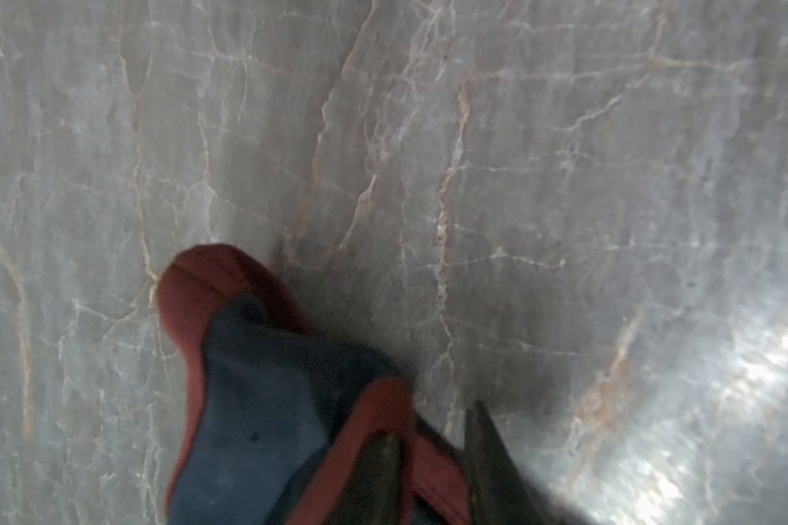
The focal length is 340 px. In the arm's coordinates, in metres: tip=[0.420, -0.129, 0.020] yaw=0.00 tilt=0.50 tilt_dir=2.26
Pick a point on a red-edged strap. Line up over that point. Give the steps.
Red-edged strap: at (382, 409)
Spot straight below the gripper: (442, 395)
Gap right in the picture ≈ -0.009 m
Gap up in the picture ≈ 0.006 m, after correcting for the viewing angle (in raw pixels, the point is below the landing spot)
Picture right, in the arm's axes = (cos(yaw), sin(yaw)) = (cos(0.00), sin(0.00)) = (1.000, 0.000)
Picture up, in the arm's axes = (-sin(yaw), cos(yaw)) = (0.000, 1.000)
Move = gap right × picture right + gap up × picture up = -0.009 × (1.000, 0.000) + 0.006 × (0.000, 1.000) = (-0.009, 0.006) m
New position = tip + move = (0.420, -0.129) + (-0.009, 0.006) = (0.411, -0.123) m
Distance to move = √((-0.009)² + 0.006²) = 0.011 m
Lined up before the move (within 0.02 m)? 0.011 < 0.02, so yes
